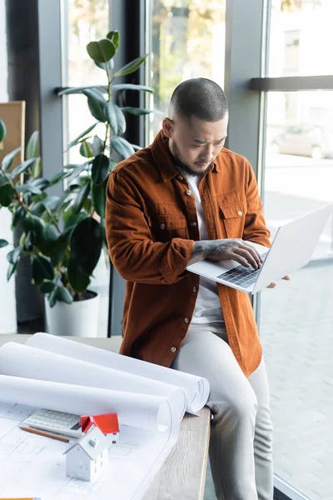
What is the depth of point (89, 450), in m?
1.046
